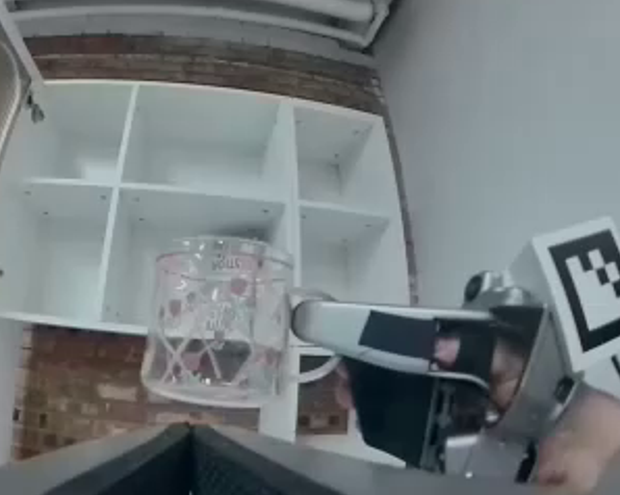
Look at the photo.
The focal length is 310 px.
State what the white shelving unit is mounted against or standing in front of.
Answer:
The white shelving unit is in front of a brick wall.
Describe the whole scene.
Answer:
A gripper-like metal device holds a clear mug with a printed pattern by its handle. Behind it is a white shelving unit with open compartments against a brick wall, with a plain pale wall to the right. Part of a hand and a black-and-white square marker are visible at the right edge.
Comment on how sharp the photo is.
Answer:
The photo is somewhat soft and low in resolution, so fine details are blurry.
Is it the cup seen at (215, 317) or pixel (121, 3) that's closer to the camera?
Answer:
the cup seen at (215, 317)
